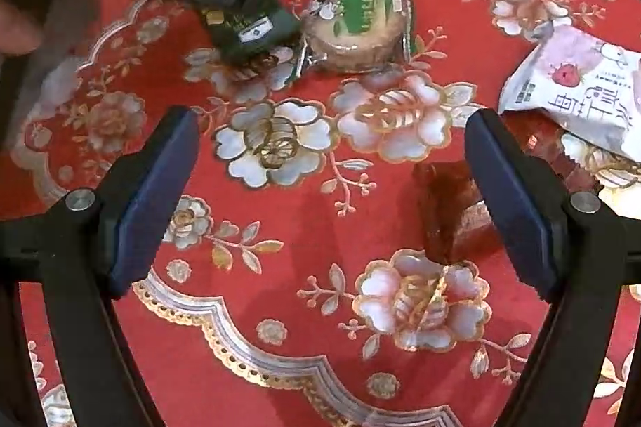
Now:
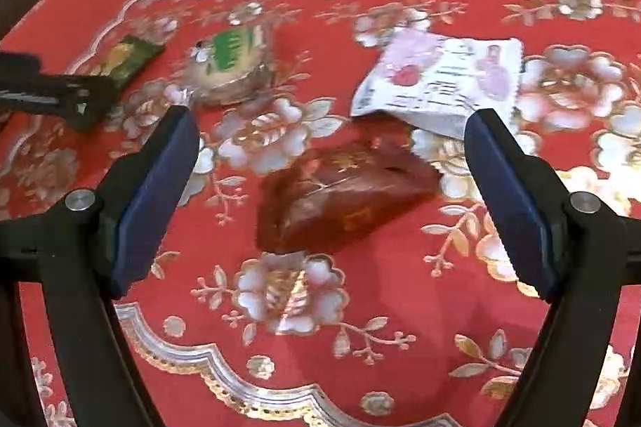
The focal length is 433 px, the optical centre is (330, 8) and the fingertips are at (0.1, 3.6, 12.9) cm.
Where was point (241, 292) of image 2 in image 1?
[364, 298]
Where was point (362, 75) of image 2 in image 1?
[511, 65]
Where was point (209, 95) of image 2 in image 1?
[331, 59]
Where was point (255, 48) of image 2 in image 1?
[395, 14]
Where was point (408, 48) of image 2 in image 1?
[567, 45]
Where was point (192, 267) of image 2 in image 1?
[300, 262]
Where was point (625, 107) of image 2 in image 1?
out of view
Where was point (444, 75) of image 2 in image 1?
[604, 81]
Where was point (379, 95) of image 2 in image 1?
[540, 91]
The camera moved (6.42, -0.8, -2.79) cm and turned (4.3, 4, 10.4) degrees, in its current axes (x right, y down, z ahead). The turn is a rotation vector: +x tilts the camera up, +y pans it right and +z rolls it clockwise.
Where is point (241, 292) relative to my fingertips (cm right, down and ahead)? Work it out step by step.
In image 1: (364, 298)
Lens distortion: too large to triangulate
Depth ≈ 15.9 cm
Right of the camera ≈ -4.0 cm
Down from the camera ≈ 12.6 cm
From the fingertips = (right, down, depth) − fingertips = (-4.0, 12.6, 15.9) − (0.1, 3.6, 12.9) = (-4.1, 9.0, 3.0) cm
Is that point where the fingertips would close? no
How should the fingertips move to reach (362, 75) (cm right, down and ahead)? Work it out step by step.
In image 1: (511, 65)
Lens distortion: too large to triangulate
Depth ≈ 24.4 cm
Right of the camera = (x − centre x) × depth / focal length = (362 − 330) × 24.4 / 433 = 1.8 cm
Down from the camera = (y − centre y) × depth / focal length = (75 − 8) × 24.4 / 433 = 3.8 cm
From the fingertips = (right, down, depth) − fingertips = (1.8, 3.8, 24.4) − (0.1, 3.6, 12.9) = (1.7, 0.2, 11.5) cm
Is that point where the fingertips would close? no
